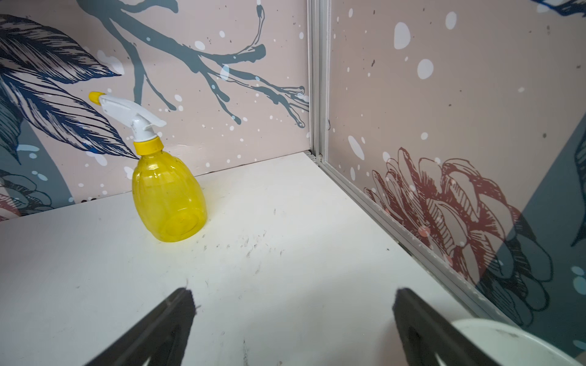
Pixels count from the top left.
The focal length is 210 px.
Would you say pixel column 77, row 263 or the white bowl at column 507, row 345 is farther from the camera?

pixel column 77, row 263

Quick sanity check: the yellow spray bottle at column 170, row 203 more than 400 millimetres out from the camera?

no

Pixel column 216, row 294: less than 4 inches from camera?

no

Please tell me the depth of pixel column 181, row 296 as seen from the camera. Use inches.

3.5 inches

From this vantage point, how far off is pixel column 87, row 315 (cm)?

22.8 centimetres

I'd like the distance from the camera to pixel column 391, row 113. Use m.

0.347 metres

